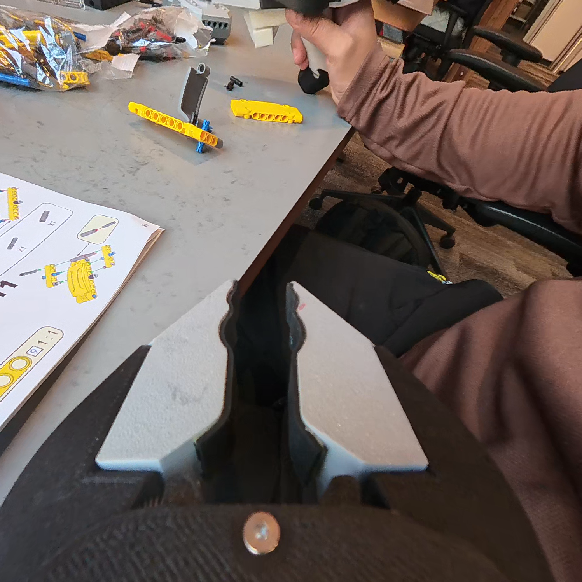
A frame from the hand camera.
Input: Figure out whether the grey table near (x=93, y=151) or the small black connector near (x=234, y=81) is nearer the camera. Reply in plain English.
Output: Between the small black connector near (x=234, y=81) and the grey table near (x=93, y=151), the one closer to the camera is the grey table.
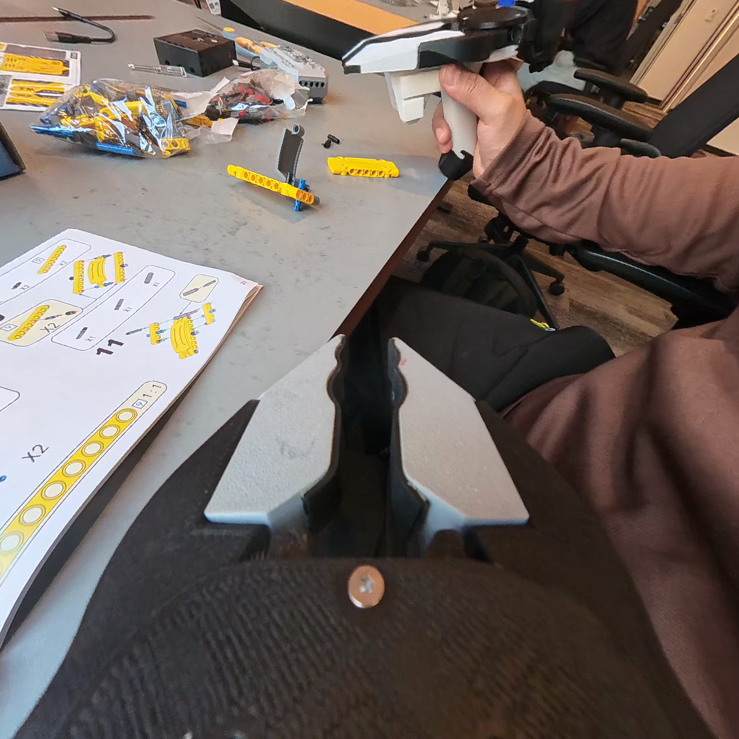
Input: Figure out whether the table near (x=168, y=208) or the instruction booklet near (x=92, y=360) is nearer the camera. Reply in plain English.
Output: Between the instruction booklet near (x=92, y=360) and the table near (x=168, y=208), the one closer to the camera is the instruction booklet.
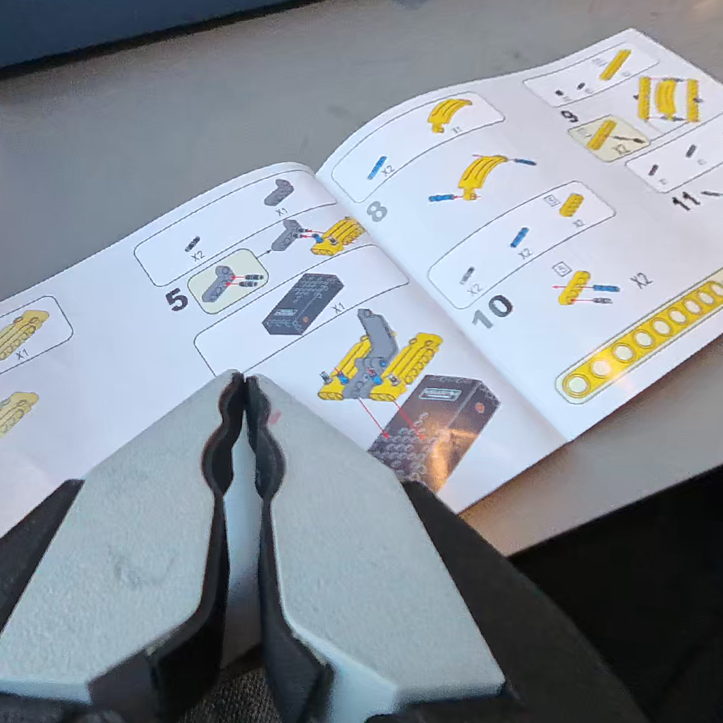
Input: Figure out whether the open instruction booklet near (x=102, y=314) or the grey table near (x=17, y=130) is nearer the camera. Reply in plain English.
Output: Between the grey table near (x=17, y=130) and the open instruction booklet near (x=102, y=314), the one closer to the camera is the open instruction booklet.
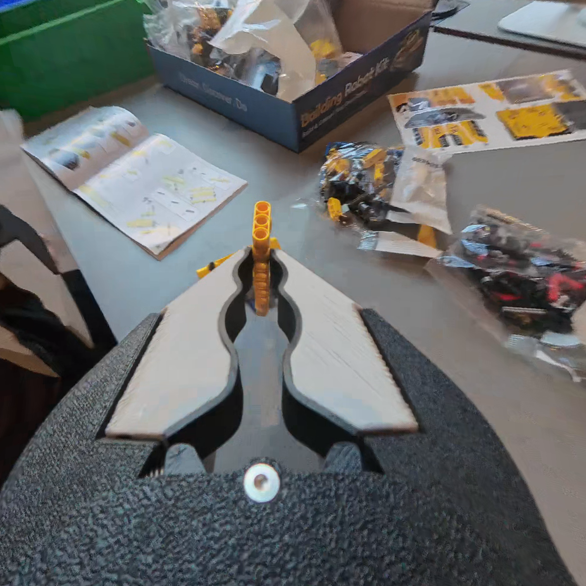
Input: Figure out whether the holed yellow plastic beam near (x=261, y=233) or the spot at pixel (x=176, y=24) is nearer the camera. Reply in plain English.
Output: Between the spot at pixel (x=176, y=24) and the holed yellow plastic beam near (x=261, y=233), the one closer to the camera is the holed yellow plastic beam near (x=261, y=233).
